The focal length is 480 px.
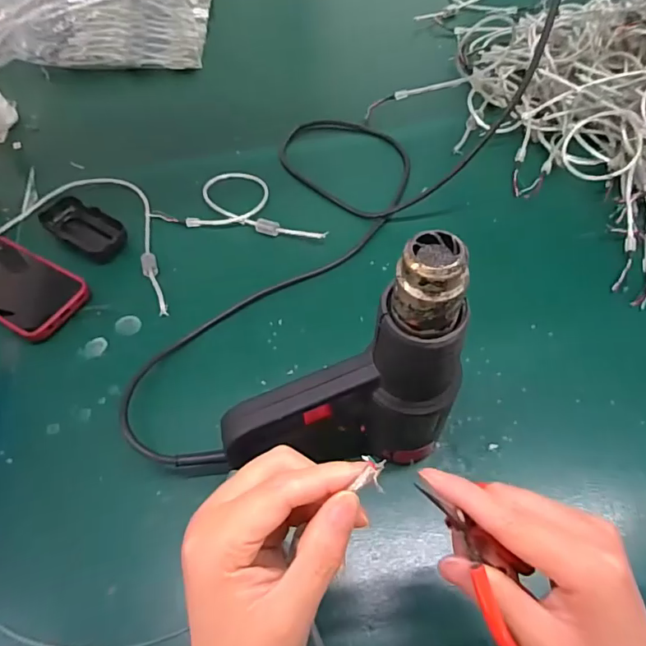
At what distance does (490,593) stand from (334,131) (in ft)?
1.921

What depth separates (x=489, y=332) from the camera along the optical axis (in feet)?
1.559

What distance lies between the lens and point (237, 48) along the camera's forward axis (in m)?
1.518

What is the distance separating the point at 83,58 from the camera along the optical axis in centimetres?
75.1

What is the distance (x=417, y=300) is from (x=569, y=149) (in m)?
0.455

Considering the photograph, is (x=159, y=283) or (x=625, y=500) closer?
(x=625, y=500)

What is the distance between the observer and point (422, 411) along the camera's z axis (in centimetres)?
32.7

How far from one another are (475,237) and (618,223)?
0.152 meters

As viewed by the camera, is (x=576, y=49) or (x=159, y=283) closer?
(x=159, y=283)

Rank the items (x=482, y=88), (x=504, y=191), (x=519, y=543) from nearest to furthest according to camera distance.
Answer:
(x=519, y=543) → (x=504, y=191) → (x=482, y=88)

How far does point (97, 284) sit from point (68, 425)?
0.163 m

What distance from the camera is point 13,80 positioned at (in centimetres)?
75.4

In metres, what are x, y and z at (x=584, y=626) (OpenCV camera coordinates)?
(0.107, 0.124, 0.196)

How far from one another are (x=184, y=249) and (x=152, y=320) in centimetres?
9.6

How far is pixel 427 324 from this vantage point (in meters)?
0.266

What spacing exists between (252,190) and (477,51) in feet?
1.370

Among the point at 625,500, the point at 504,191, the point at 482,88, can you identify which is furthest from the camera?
the point at 482,88

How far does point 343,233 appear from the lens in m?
0.554

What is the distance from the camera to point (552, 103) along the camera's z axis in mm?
608

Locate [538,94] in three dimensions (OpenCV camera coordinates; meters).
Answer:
(0.281, -0.298, 0.627)

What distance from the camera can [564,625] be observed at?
200mm

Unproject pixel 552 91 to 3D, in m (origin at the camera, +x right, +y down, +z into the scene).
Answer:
(0.296, -0.299, 0.621)

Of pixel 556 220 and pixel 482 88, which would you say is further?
pixel 482 88
